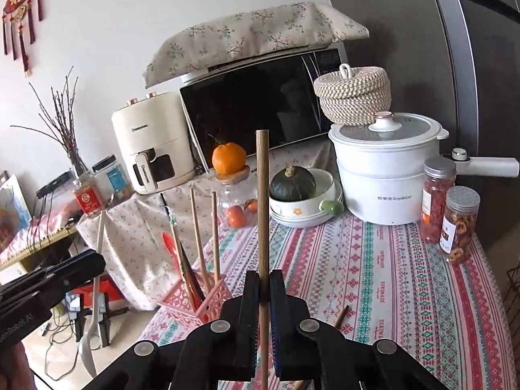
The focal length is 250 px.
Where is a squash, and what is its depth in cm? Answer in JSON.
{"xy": [294, 184], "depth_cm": 50.6}
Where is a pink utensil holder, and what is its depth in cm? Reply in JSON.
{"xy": [213, 300], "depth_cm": 30.7}
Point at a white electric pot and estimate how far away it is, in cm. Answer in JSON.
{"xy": [381, 156], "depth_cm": 36.8}
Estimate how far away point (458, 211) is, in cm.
27.7
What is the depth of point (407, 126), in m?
0.404
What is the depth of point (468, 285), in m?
0.277
